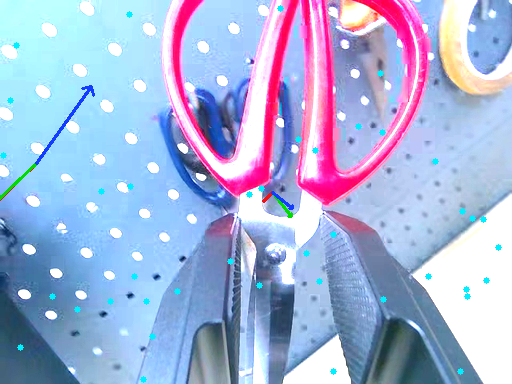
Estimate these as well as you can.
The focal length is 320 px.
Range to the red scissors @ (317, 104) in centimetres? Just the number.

9.4

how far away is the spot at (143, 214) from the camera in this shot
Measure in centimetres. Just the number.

22.0

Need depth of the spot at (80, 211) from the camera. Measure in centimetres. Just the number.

20.7

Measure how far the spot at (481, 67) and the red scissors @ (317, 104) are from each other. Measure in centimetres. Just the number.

26.8

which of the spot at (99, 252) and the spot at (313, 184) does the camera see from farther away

spot at (99, 252)

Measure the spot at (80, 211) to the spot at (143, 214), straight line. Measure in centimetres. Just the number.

3.9

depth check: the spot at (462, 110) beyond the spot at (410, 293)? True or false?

True.

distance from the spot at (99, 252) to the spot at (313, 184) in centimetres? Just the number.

18.4

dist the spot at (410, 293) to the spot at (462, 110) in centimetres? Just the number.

29.3

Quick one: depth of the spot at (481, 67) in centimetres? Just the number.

27.4

